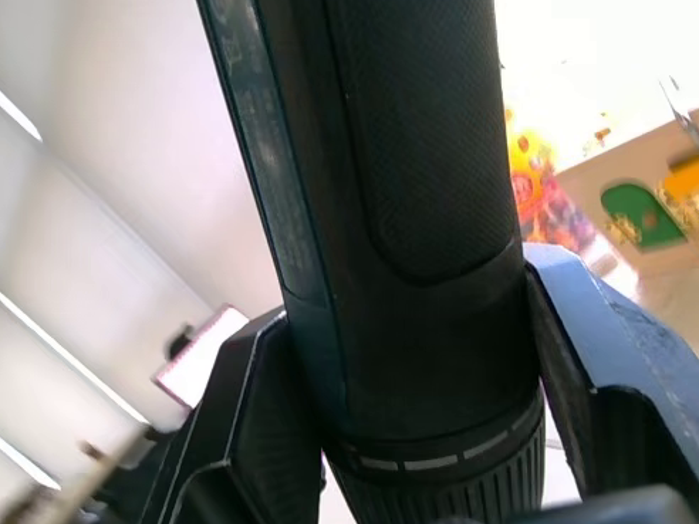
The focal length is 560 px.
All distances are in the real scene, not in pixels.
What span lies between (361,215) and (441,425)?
0.032m

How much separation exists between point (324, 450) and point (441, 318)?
32 millimetres

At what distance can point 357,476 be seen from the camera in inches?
3.24

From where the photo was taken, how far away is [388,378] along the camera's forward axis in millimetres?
73

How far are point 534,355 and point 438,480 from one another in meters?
0.023

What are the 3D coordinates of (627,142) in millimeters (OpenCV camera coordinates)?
(215, -92, 420)

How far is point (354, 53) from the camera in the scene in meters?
0.058

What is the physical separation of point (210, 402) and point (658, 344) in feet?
0.180

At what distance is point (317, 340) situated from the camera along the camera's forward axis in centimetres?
7.4

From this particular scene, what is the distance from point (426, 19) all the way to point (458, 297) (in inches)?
1.29

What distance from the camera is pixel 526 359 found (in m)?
0.078

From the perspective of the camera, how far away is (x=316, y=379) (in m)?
0.079

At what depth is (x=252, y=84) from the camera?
0.205 feet

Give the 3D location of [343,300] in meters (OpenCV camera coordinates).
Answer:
(-0.001, 0.005, 0.069)

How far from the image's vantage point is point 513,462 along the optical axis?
81 millimetres

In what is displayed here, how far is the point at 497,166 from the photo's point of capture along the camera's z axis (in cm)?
6.8

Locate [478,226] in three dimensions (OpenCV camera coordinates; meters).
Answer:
(0.016, -0.004, 0.068)

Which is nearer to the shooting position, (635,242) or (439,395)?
(439,395)
